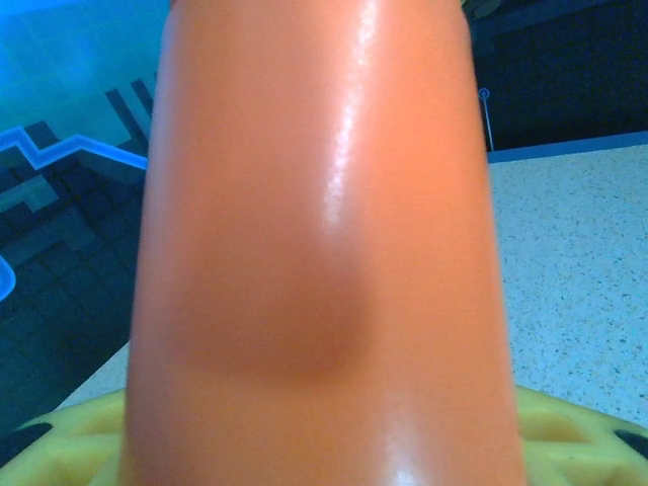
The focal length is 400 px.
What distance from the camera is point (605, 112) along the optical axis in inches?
21.37

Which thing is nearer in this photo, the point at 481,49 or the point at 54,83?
the point at 54,83

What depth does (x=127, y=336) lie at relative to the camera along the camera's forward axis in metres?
0.543

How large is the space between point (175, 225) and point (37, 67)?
0.568 metres

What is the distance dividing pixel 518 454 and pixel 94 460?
0.188 feet

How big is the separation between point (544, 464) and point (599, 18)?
62.4 cm

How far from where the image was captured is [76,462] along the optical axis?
5.4 cm

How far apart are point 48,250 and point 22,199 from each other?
0.064m

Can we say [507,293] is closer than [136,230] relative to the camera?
Yes

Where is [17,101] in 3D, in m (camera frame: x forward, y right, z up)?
(0.451, -0.354, 0.163)

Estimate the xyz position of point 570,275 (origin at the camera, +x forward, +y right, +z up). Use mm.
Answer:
(355, 224, -30)

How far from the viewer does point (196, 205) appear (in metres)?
0.048

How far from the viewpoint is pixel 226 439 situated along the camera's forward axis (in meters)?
0.042

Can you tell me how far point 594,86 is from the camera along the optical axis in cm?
53.2

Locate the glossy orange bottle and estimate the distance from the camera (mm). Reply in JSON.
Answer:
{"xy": [324, 254], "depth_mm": 44}

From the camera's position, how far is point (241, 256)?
45 millimetres

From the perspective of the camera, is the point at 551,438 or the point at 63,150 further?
the point at 63,150

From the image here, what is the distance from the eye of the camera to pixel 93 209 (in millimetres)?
514
